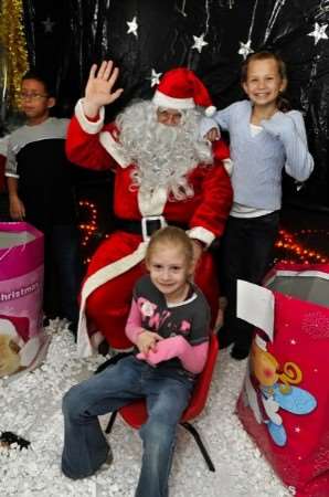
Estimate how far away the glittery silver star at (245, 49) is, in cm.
215.7
